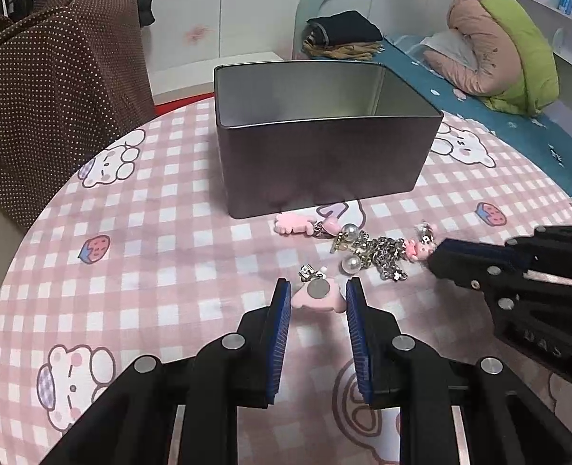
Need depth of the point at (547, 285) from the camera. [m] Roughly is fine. 0.09 m.
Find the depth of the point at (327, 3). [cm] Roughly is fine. 113 cm.
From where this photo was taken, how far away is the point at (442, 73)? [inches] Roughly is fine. 45 in.
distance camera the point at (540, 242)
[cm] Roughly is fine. 12 cm.
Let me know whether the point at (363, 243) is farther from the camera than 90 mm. Yep.
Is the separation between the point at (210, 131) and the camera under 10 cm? Nope.
